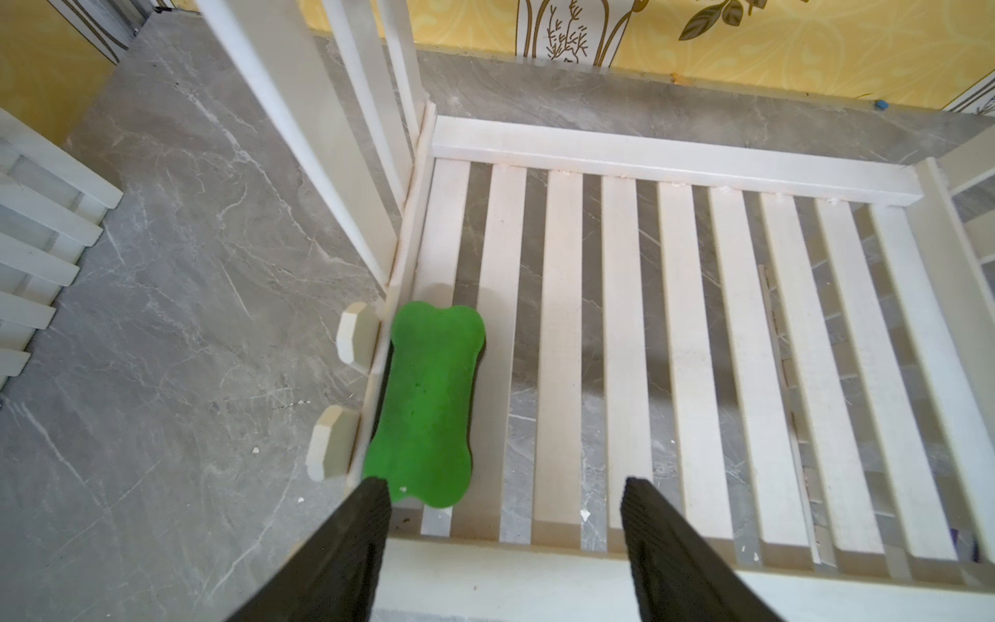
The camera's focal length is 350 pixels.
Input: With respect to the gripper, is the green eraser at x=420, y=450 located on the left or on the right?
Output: left
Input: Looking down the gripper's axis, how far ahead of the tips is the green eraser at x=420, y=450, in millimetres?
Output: 28
